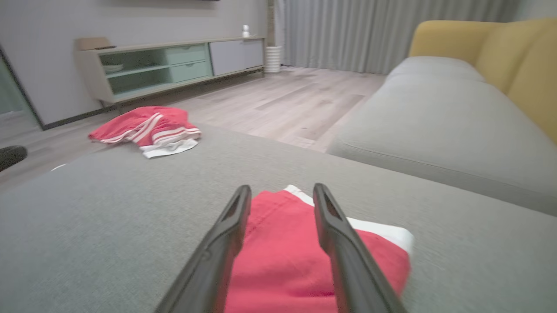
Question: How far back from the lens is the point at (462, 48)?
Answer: around 194.2 centimetres

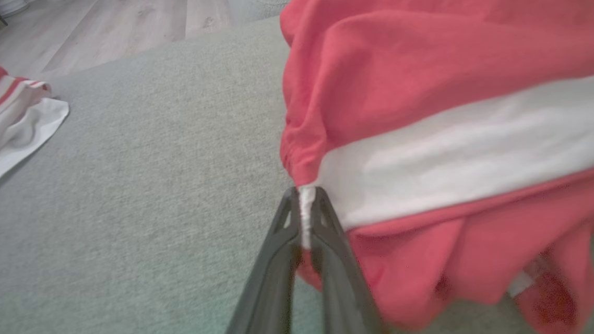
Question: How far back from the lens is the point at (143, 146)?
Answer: around 16.8 centimetres

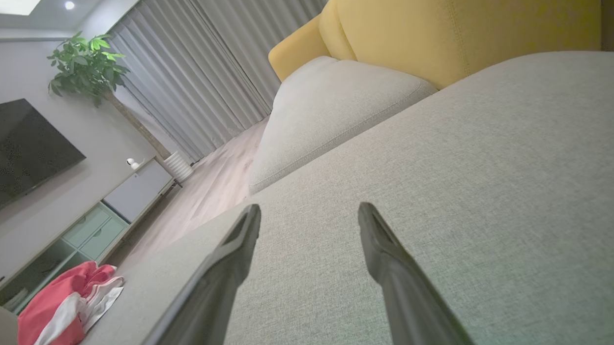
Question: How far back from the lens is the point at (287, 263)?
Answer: around 24.4 centimetres

